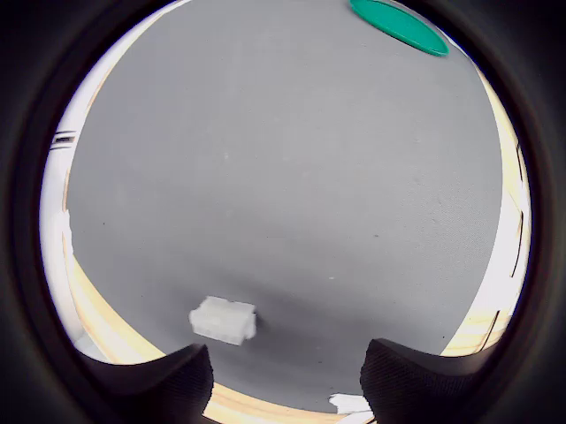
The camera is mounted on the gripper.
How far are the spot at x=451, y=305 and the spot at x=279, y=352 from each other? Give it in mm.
103 millimetres
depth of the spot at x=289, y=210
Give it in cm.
10.8 centimetres
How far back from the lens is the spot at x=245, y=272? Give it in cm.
11.3 centimetres
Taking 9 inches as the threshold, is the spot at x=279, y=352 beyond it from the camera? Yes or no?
no
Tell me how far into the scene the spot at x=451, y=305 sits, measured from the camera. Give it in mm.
98 millimetres
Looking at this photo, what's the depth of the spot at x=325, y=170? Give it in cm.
10.4 centimetres
